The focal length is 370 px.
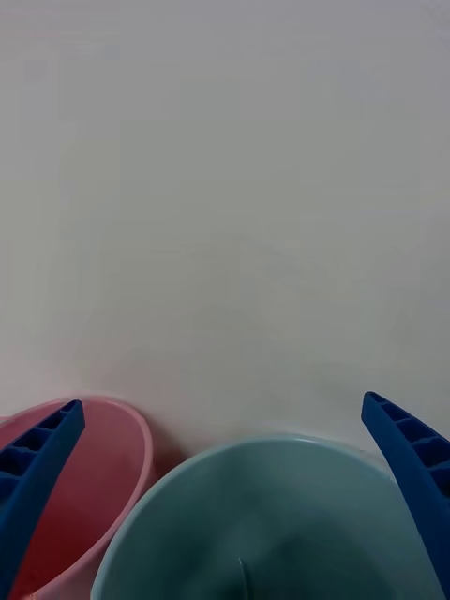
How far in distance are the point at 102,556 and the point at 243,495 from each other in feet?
0.291

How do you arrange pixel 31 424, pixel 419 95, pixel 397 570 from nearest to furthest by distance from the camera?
pixel 419 95 < pixel 397 570 < pixel 31 424

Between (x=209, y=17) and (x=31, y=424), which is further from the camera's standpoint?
(x=31, y=424)

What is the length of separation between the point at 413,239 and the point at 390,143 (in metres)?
0.043

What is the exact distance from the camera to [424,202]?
156mm

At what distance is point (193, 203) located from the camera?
0.651 ft

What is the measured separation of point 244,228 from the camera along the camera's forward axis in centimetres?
19.3

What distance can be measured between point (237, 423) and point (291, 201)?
0.154 m

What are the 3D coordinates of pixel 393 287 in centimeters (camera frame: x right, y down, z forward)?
(8.2, -0.7, 17.6)

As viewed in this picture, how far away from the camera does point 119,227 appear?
0.733 feet

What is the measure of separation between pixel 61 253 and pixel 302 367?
6.94 inches

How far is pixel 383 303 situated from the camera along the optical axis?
7.11 inches

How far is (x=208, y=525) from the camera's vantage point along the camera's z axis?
0.744 ft

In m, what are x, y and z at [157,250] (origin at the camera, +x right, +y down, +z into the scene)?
(-0.038, -0.031, 0.220)

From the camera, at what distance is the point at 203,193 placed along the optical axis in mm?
194

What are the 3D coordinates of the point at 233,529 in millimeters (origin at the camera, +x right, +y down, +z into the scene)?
(8, 144, 233)

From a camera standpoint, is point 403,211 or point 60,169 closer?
point 403,211

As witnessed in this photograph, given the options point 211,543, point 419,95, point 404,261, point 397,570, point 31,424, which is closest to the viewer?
point 419,95

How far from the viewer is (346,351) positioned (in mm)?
199

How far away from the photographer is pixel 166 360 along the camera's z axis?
0.835ft

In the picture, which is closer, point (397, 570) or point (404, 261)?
point (404, 261)

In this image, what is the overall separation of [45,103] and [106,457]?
254 millimetres
